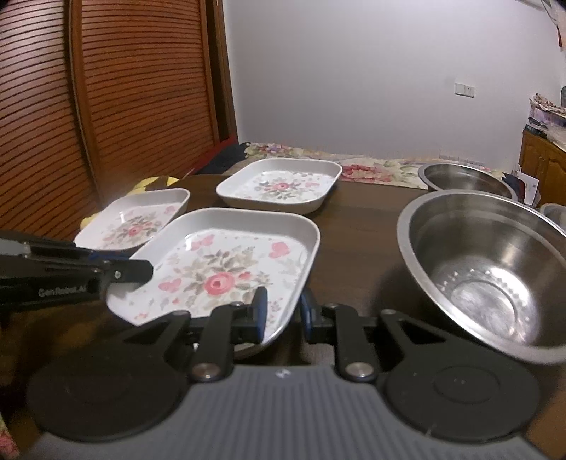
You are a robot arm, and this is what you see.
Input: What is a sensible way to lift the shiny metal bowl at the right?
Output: Grip it by the rim
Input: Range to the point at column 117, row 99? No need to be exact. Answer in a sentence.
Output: The point at column 117, row 99 sits 68 cm from the camera.
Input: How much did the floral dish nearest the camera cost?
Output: The photo can't show what the dish cost.
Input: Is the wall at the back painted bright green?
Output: No, it's pale grey
